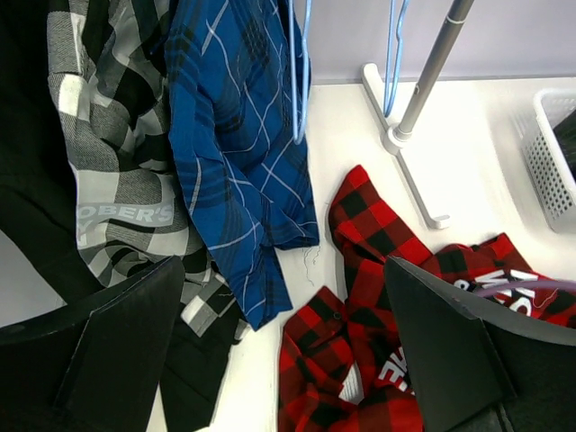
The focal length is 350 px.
end effector tip to the red-black plaid shirt at (330,335) distance: 38 cm.
